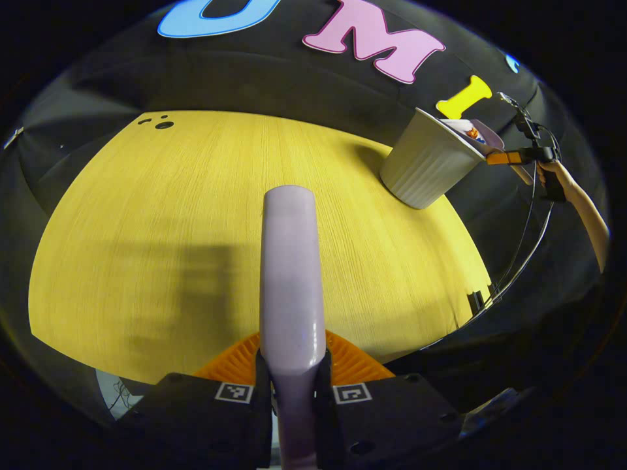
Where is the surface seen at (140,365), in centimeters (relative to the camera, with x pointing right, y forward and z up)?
(-19.9, 13.3, -17.8)

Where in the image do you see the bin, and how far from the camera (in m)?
[428, 164], 0.391 m

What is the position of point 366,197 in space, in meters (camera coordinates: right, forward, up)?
(0.124, 0.471, 0.099)

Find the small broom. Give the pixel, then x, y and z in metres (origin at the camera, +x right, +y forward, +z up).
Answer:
(291, 273), at (-0.012, 0.117, -0.025)

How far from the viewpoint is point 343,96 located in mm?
500

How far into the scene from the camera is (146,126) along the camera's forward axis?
370 millimetres

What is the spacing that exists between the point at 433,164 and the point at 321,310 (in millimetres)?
437

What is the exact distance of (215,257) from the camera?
26.1 centimetres

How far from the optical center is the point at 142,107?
0.375m

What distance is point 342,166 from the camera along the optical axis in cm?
51.9

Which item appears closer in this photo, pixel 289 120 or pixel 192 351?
pixel 192 351

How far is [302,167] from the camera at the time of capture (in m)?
0.452

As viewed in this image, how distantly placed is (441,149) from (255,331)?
1.623 ft

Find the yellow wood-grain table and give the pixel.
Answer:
(187, 215)

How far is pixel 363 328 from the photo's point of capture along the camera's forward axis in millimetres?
279

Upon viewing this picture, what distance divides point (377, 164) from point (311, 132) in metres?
0.240

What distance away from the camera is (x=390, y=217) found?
0.463 meters

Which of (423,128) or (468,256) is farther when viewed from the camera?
(468,256)

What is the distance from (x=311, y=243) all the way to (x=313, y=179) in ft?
1.111

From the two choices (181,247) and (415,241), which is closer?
(181,247)
